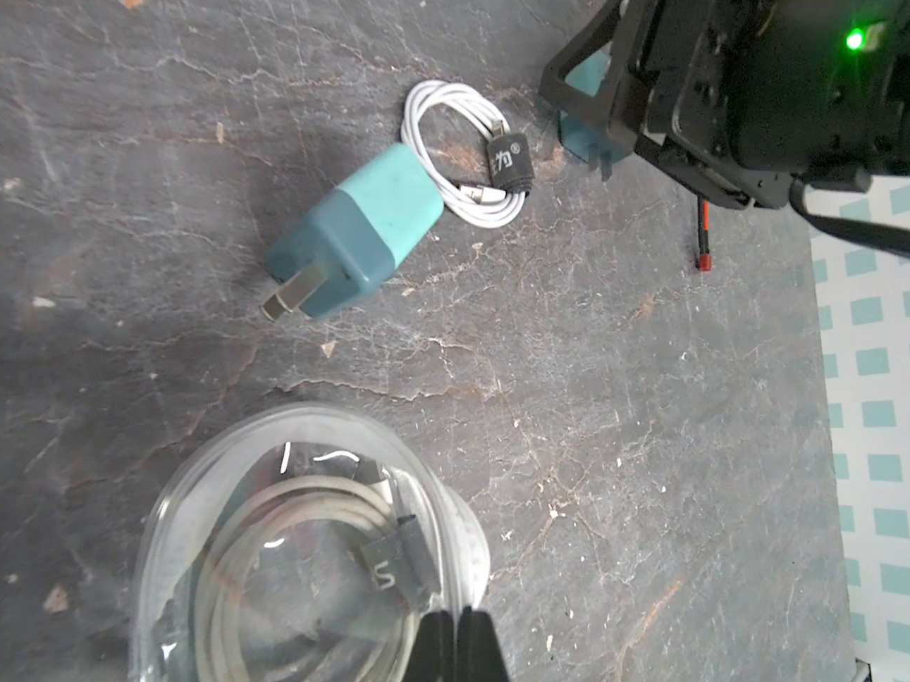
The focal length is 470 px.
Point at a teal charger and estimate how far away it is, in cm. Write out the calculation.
Position in the image: (352, 239)
Endpoints: (270, 317), (427, 172)
Size in pixels = √((427 - 270)² + (317 - 172)²) = 214 px
Actual size ≈ 6.5 cm
Depth = focal length × actual size / size in pixels = 470 × 6.5 / 214 = 14.3 cm
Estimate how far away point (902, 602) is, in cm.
54.8
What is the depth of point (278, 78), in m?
0.17
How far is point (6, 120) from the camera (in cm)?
11.9
